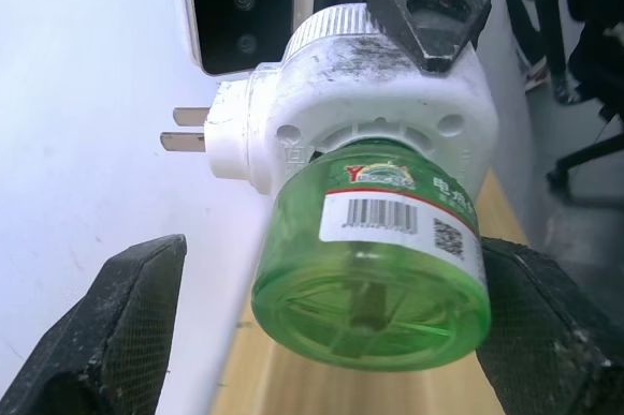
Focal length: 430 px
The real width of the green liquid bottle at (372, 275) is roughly 3.9 cm.
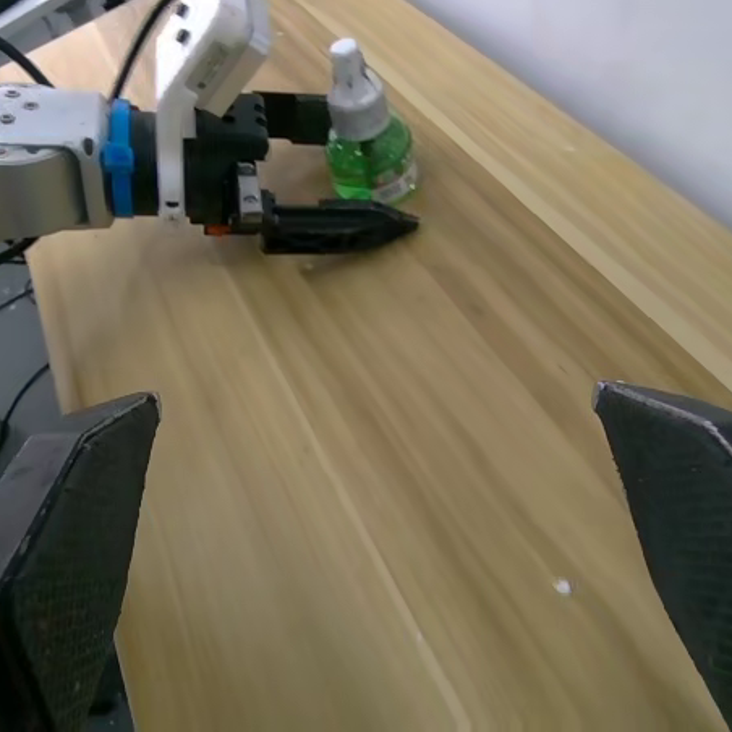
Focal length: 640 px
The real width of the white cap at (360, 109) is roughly 2.6 cm.
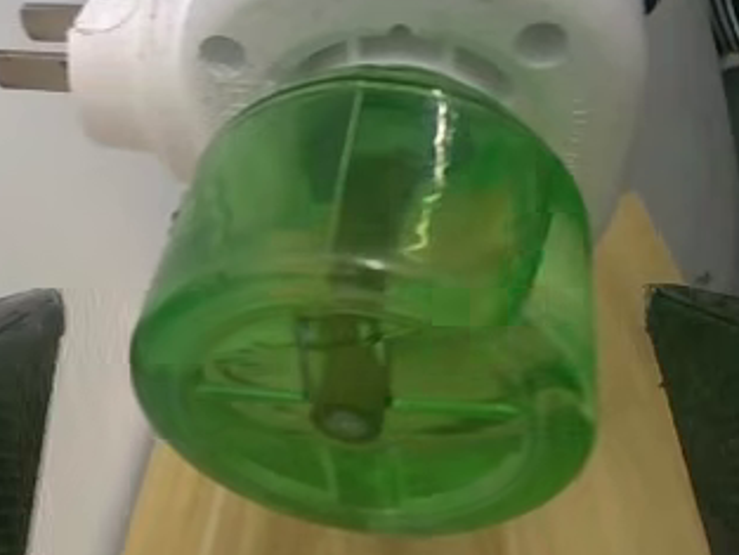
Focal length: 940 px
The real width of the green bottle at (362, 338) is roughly 4.4 cm.
